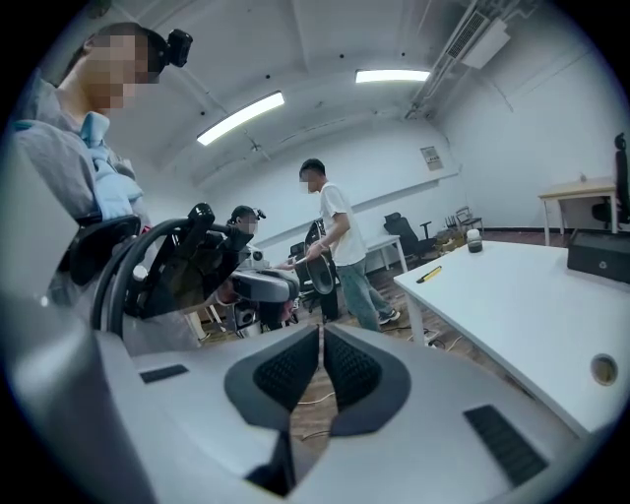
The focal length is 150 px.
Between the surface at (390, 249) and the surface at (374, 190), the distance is 1.2 m.
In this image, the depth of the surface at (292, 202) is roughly 2.7 m.
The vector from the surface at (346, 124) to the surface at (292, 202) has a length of 1.9 m.
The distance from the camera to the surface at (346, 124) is 2.4 m.
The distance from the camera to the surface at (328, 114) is 2.1 m.
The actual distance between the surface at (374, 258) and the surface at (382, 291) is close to 0.9 m.
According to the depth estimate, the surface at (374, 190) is 2.6 m from the camera.
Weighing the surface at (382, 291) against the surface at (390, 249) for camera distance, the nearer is the surface at (382, 291).
